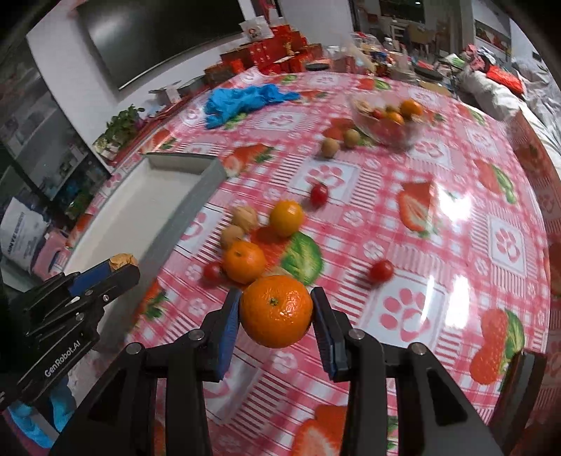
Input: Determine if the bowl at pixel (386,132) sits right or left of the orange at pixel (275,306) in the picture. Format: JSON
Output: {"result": "right"}
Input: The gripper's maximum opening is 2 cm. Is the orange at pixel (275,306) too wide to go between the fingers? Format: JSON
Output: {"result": true}
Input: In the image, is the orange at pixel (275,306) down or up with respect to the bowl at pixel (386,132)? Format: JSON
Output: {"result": "down"}
